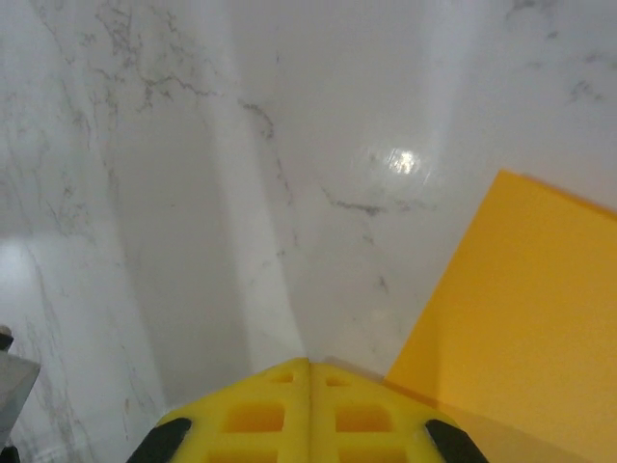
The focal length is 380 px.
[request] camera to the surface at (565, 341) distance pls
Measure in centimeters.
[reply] 6.0 cm
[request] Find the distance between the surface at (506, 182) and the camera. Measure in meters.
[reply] 0.064 m
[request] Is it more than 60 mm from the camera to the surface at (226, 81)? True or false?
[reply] true
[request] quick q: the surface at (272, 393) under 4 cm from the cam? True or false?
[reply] false
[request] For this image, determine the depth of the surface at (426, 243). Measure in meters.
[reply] 0.074 m
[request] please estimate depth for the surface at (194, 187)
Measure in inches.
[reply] 5.0 in
